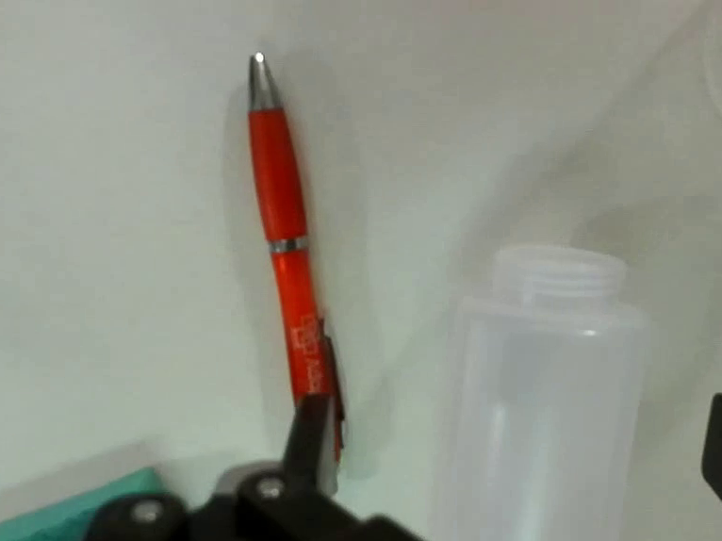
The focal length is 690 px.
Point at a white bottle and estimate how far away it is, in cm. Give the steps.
Location: (546, 416)
Edges: (450, 403), (635, 423)
Size in the image = √((635 - 450)² + (423 - 403)²) = 186 px
Physical size ≈ 6.1 cm
Distance = focal length × physical size / size in the image = 690 × 6.1 / 186 = 22.6 cm
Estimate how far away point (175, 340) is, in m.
0.225
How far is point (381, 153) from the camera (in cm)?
21.2
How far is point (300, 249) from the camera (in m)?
0.209
